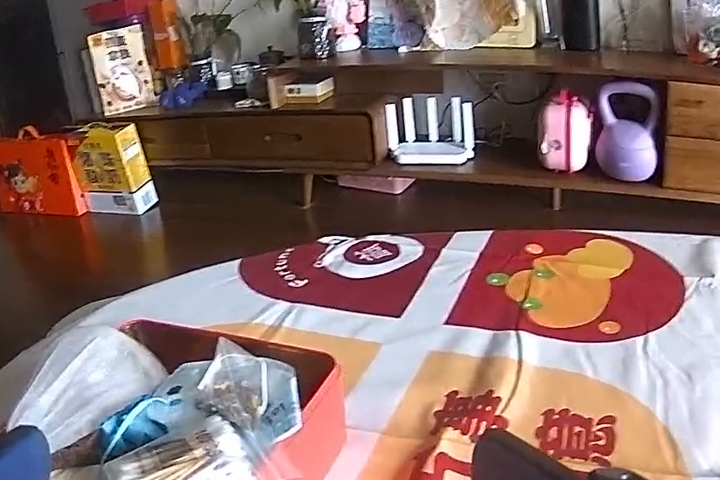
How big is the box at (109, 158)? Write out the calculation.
True span ≈ 25.7 cm
Edges: (98, 124), (120, 192)
Span in the image = √((120 - 98)² + (192 - 124)²) = 71 px
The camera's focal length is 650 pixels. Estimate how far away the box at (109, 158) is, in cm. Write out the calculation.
Distance from the camera = focal length · true span / span in the image = 650 · 25.7 / 71 = 235.3 cm
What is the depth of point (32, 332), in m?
1.704
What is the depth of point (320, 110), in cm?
191.0
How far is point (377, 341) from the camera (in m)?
0.535
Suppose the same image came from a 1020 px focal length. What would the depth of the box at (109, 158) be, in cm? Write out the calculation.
Distance from the camera = focal length · true span / span in the image = 1020 · 25.7 / 71 = 369.2 cm
